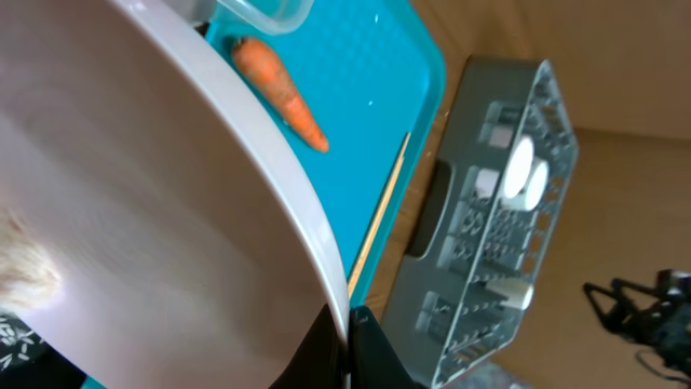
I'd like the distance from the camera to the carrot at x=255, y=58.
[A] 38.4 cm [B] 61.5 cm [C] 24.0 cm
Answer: C
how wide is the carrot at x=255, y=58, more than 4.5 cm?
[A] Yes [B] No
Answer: B
